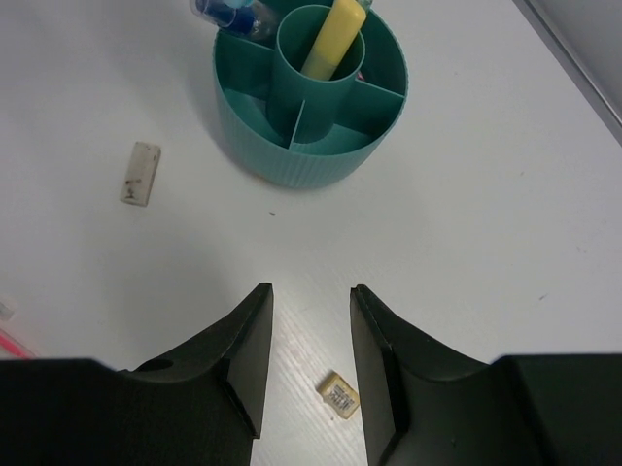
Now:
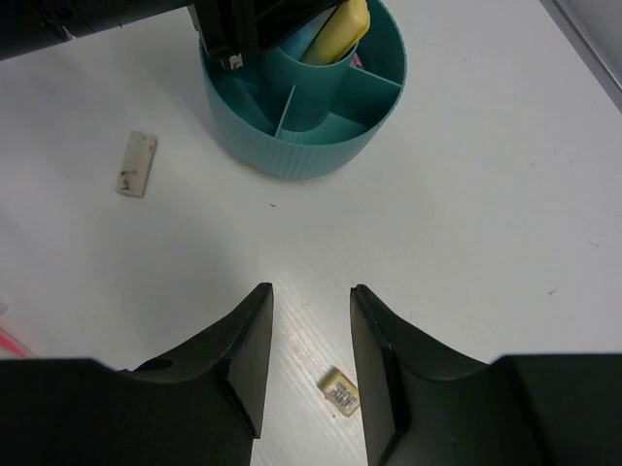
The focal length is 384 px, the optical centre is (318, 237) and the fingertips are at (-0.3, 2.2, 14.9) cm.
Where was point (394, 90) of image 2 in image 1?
[397, 101]
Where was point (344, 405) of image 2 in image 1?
[342, 408]
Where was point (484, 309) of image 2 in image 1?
[478, 313]
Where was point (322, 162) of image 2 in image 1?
[326, 172]
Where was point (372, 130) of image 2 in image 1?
[377, 141]
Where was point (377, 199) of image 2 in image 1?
[376, 208]
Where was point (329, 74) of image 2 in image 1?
[336, 88]
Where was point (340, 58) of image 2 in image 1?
[346, 73]
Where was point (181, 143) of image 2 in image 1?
[184, 153]
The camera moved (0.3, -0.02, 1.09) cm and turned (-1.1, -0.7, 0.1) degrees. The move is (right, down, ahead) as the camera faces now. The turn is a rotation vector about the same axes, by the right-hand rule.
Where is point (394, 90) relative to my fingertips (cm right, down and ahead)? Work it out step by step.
Match in image 1: (397, 101)
Lens distortion: small
With the camera's turn undone = (397, 101) rotated by (1.1, 0.7, -0.1) degrees = (402, 92)
Shift in x = 402 - 394 = 8 px, too small to triangulate
Depth: about 28.5 cm
Right of the camera = (x - centre x) * depth / focal length = (394 - 318) * 28.5 / 384 = 5.6 cm
Down from the camera = (y - centre y) * depth / focal length = (90 - 237) * 28.5 / 384 = -10.9 cm
Offset = (right, down, depth) - fingertips = (5.6, -10.9, 28.5) - (-0.3, 2.2, 14.9) = (5.9, -13.1, 13.6) cm
Would closing now pinch that exact spot? no
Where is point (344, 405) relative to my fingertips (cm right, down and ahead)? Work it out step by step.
Match in image 1: (342, 408)
Lens distortion: small
With the camera's turn undone = (342, 408) rotated by (1.1, 0.7, -0.1) degrees = (347, 399)
Shift in y = 399 - 405 = -6 px, too small to triangulate
Depth: about 31.6 cm
Right of the camera: about 2.2 cm
Down from the camera: about 14.0 cm
Offset = (right, down, depth) - fingertips = (2.2, 14.0, 31.6) - (-0.3, 2.2, 14.9) = (2.5, 11.8, 16.7) cm
Would closing now pinch that exact spot? no
